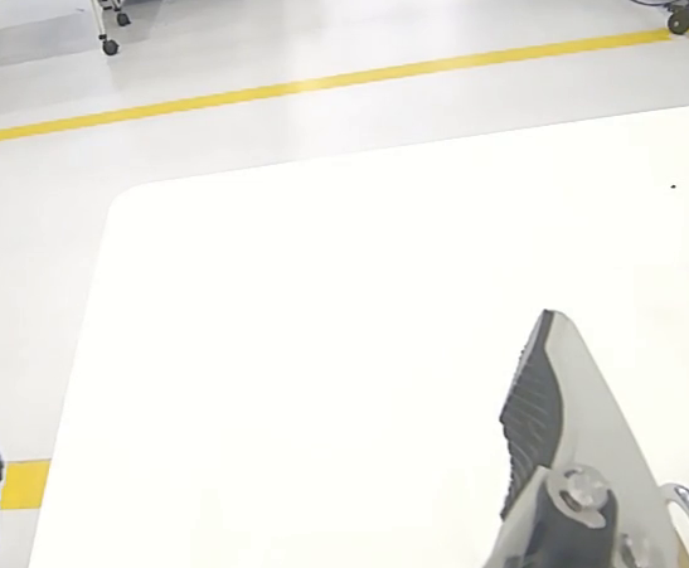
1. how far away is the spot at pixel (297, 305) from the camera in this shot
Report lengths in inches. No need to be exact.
Approximately 15 inches.
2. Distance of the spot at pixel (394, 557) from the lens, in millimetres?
Approximately 280 millimetres.
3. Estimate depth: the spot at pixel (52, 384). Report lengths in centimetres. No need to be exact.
Approximately 123 centimetres.
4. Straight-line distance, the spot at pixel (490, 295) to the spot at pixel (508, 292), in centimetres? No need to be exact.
Approximately 1 centimetre.
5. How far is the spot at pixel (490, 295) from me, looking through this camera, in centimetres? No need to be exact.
Approximately 39 centimetres.
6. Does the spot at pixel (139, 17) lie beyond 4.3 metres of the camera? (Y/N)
N.
